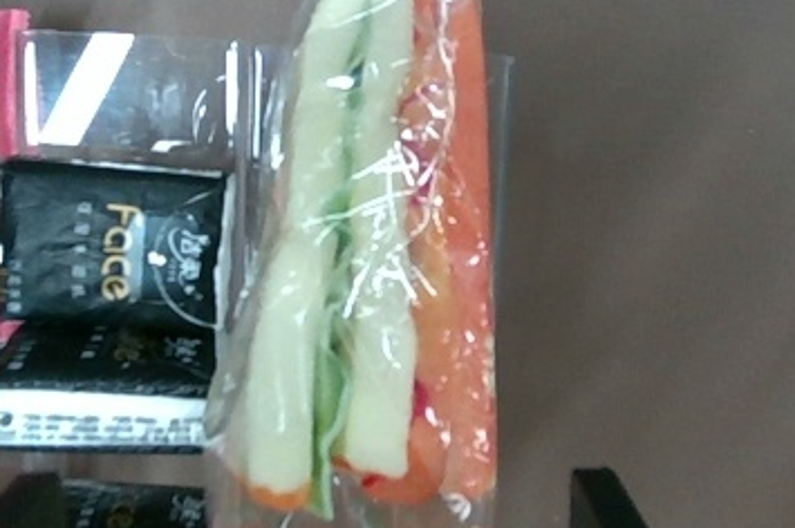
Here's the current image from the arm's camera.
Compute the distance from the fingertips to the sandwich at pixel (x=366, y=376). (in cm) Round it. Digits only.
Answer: 5
